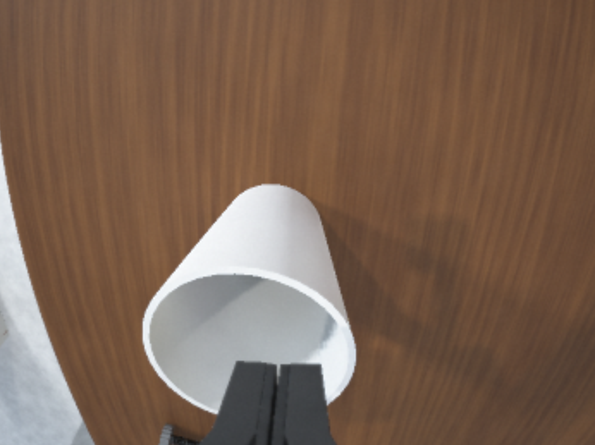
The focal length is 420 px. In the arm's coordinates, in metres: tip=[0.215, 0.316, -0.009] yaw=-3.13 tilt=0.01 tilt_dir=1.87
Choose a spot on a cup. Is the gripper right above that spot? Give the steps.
Cup: at (251, 304)
Going straight down, the gripper lands at: (293, 262)
Gap right in the image ~ -0.029 m
Gap up in the image ~ -0.064 m
Image right, in the arm's axes = (cos(yaw), sin(yaw)) = (cos(-3.13), sin(-3.13)) = (-1.000, -0.012)
Image up, in the arm's axes = (-sin(yaw), cos(yaw)) = (0.012, -1.000)
Move = gap right * image right + gap up * image up = -0.029 * (-1.000, -0.012) + (-0.064) * (0.012, -1.000) = (0.028, 0.064) m
Target = tip + move = (0.215, 0.316) + (0.028, 0.064) = (0.243, 0.380) m
Length of the move = sqrt(0.028**2 + 0.064**2) = 0.070 m
Lined up (within 0.02 m)? 0.070 >= 0.02, so no
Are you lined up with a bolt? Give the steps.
Bolt: at (171, 438)
Going straight down, the gripper lands at: (293, 262)
Gap right in the image ~ -0.125 m
Gap up in the image ~ -0.249 m
Image right, in the arm's axes = (cos(yaw), sin(yaw)) = (cos(-3.13), sin(-3.13)) = (-1.000, -0.012)
Image up, in the arm's axes = (-sin(yaw), cos(yaw)) = (0.012, -1.000)
Move = gap right * image right + gap up * image up = -0.125 * (-1.000, -0.012) + (-0.249) * (0.012, -1.000) = (0.122, 0.251) m
Target = tip + move = (0.215, 0.316) + (0.122, 0.251) = (0.337, 0.567) m
Length of the move = sqrt(0.122**2 + 0.251**2) = 0.279 m
Lined up (within 0.02 m)? 0.279 >= 0.02, so no
